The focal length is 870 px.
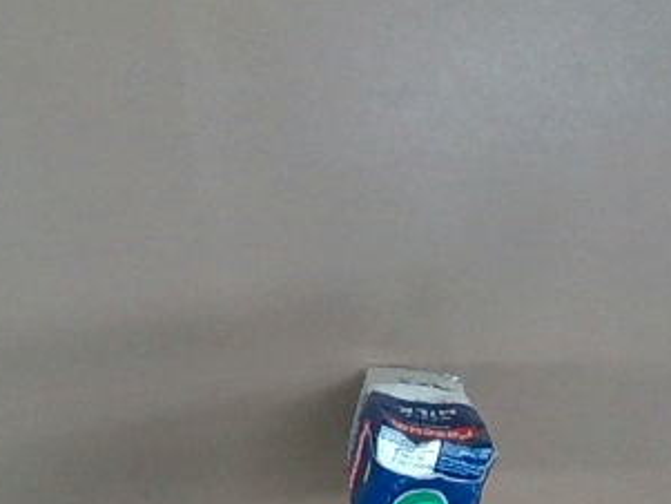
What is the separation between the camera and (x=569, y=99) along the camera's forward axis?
63.7 centimetres

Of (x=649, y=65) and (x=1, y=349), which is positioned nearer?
(x=649, y=65)

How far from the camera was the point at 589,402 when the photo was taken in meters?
0.659

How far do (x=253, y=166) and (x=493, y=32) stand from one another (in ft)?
0.675

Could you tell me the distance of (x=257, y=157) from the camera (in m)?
0.658

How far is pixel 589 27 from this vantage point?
0.630 meters

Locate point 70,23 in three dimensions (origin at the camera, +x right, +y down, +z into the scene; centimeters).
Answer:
(-19.6, -17.0, 65.8)

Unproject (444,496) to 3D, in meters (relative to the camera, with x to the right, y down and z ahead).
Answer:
(0.060, 0.135, 0.470)

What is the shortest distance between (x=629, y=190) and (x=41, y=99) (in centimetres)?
44.9

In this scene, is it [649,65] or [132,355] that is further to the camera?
[132,355]

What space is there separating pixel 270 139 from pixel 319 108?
0.143 ft

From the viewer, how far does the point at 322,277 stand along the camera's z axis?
66.4 centimetres

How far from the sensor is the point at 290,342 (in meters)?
0.671

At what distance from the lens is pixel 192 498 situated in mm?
689

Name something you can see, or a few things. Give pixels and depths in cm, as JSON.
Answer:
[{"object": "carton", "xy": [420, 458], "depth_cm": 46.7}]

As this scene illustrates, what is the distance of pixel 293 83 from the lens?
650 mm

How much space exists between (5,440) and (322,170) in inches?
12.89
